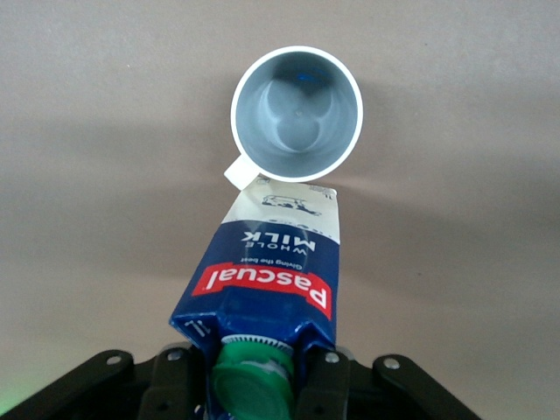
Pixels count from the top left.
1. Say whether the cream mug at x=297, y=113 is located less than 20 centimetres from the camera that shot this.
No
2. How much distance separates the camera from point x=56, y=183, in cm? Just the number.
33.4
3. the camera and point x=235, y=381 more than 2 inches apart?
Yes
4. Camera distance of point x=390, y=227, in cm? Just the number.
32.3
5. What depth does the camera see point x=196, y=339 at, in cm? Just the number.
12.7
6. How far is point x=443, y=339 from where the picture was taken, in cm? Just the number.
35.7
